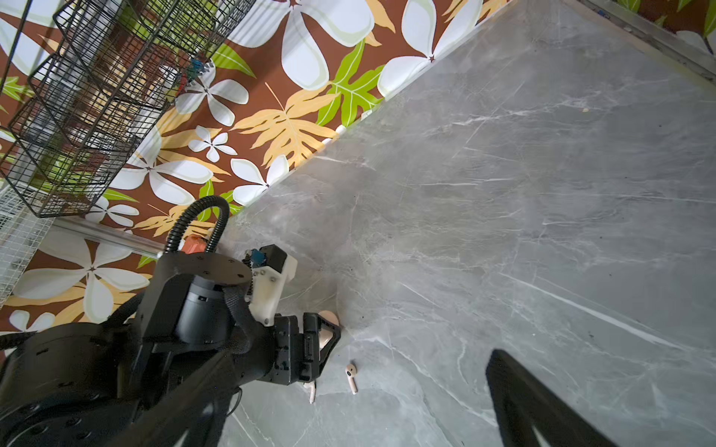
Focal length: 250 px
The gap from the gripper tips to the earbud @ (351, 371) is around 27.9 cm.
